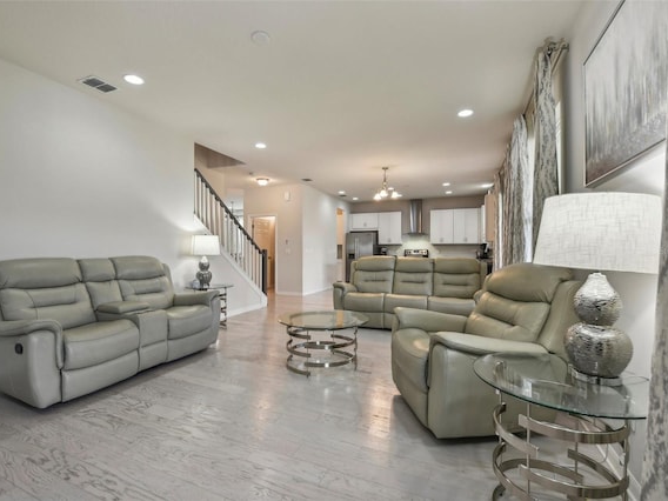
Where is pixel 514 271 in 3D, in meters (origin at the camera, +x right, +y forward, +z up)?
(1.29, 2.44, -0.15)

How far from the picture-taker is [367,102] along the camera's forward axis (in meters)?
3.60

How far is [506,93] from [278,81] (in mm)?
2283

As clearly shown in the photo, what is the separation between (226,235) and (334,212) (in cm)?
440

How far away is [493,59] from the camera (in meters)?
2.82

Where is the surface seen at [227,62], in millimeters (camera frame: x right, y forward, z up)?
(-905, 2808, 1586)

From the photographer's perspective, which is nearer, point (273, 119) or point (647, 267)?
point (647, 267)

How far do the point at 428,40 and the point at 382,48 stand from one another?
34 centimetres

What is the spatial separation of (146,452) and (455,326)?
2255 millimetres

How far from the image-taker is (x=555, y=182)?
246 cm

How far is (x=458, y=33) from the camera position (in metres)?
2.48

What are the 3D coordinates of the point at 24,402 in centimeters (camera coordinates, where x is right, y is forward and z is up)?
(-227, 238, -111)

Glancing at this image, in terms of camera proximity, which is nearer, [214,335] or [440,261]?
[214,335]

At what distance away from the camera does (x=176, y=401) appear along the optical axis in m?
2.45

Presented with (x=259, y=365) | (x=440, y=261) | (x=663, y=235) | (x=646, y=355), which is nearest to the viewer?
(x=663, y=235)

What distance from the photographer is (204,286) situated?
14.9ft

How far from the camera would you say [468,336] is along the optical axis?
191 centimetres

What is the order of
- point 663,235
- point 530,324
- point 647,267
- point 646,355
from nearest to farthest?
point 663,235, point 647,267, point 646,355, point 530,324

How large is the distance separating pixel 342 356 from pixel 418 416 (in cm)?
141

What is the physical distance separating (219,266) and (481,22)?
178 inches

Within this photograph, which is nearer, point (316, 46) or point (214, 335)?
point (316, 46)

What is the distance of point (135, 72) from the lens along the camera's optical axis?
117 inches

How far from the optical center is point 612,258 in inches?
48.9
